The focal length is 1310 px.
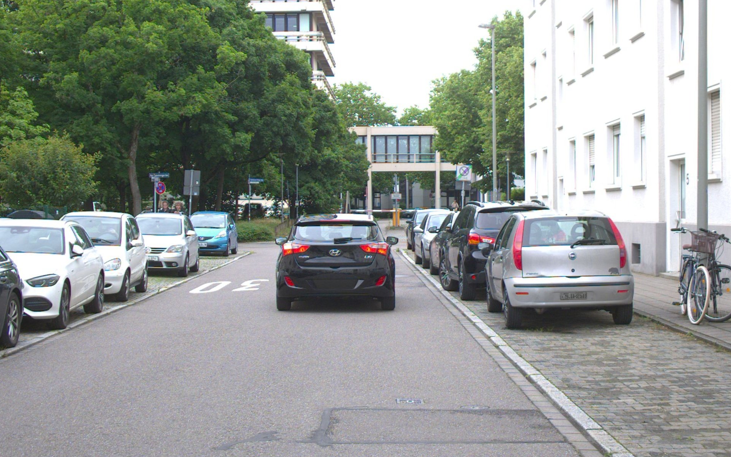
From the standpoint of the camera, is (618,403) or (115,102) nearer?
(618,403)

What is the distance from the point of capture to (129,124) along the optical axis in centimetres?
6743

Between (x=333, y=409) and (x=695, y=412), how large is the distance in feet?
8.97

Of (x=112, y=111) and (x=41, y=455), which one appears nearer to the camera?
(x=41, y=455)

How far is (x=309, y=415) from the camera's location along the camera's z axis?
32.1 feet

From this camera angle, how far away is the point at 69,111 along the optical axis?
216ft

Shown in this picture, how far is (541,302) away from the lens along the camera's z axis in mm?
16138

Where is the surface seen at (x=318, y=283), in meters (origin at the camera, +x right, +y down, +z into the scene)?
(-0.66, 0.78, 18.58)

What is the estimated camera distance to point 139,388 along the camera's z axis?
37.6ft

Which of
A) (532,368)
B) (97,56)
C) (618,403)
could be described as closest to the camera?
(618,403)

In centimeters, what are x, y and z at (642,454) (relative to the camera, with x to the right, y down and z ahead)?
(172, 140, 816)

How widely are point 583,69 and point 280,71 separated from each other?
1309 inches

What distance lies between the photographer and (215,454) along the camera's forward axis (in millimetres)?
8230

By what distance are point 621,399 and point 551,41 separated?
32850mm

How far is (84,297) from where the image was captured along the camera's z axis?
1848 centimetres

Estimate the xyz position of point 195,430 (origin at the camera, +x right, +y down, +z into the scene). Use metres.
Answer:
(-1.19, 1.40, 9.15)

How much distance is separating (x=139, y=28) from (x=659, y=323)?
155 ft

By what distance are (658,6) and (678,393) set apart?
16.6m

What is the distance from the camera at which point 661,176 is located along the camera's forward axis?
26.0 m

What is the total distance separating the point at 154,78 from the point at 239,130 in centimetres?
572

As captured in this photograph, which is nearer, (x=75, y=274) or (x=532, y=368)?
(x=532, y=368)

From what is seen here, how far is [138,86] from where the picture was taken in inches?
2504

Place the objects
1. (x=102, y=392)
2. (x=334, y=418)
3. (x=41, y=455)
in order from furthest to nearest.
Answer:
(x=102, y=392), (x=334, y=418), (x=41, y=455)
